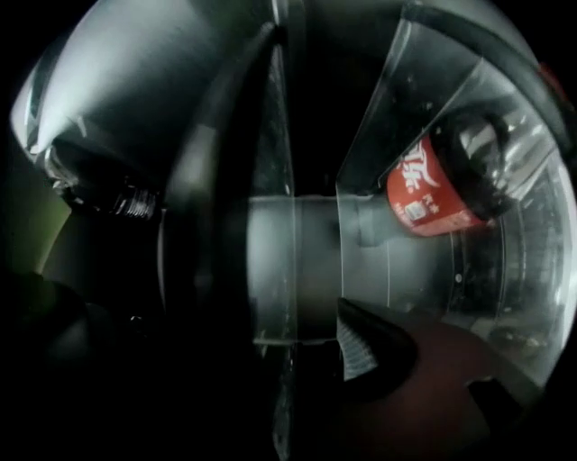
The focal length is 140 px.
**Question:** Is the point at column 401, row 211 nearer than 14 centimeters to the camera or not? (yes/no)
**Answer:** Yes

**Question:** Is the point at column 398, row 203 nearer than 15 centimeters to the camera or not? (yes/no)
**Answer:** Yes

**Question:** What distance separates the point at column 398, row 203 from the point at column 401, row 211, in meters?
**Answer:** roughly 0.005 meters

